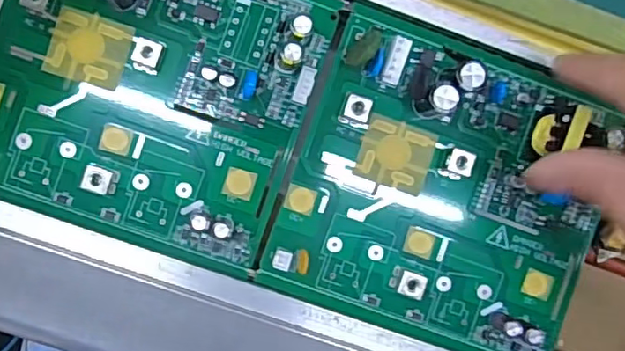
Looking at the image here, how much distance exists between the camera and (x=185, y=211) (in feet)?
0.777

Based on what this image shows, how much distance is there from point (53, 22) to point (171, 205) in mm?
89

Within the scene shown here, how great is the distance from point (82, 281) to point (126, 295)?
0.057 ft

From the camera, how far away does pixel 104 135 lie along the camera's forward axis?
0.231m

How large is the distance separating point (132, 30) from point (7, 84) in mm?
55

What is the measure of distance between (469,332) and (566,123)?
9.5 cm

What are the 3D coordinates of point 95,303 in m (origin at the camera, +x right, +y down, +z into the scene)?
(-0.084, 0.050, 0.222)

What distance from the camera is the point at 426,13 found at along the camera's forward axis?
0.792 feet

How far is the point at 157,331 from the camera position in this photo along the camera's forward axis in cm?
22.7

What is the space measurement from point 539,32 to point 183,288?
0.583ft

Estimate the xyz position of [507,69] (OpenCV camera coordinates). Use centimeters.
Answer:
(8.2, -4.5, 25.4)

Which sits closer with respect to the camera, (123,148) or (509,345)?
(123,148)

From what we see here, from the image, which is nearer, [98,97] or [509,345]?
[98,97]

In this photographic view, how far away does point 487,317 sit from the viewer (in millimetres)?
257

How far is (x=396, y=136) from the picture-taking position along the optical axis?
0.248 meters

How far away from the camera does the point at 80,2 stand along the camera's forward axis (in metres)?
0.228

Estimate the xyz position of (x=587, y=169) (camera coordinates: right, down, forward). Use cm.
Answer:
(9.3, -0.2, 20.7)

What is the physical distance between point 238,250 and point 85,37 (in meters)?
0.107

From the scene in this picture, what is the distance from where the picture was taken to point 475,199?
9.98 inches

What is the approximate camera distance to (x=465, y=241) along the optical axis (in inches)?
9.98
